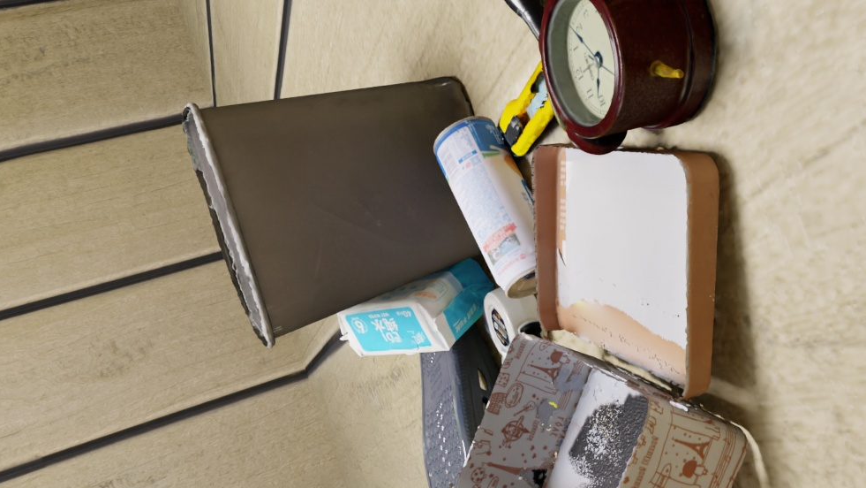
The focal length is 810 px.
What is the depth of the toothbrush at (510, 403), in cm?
79.6
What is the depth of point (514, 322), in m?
0.671
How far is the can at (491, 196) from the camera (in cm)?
61.2
